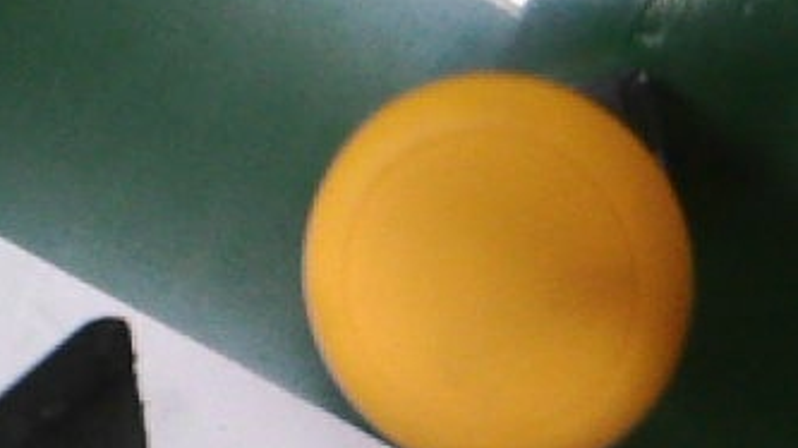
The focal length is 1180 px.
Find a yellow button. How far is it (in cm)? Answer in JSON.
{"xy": [494, 262], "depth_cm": 11.1}
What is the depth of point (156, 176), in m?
0.20
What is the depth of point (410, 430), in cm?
11.4
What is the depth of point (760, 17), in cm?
18.2
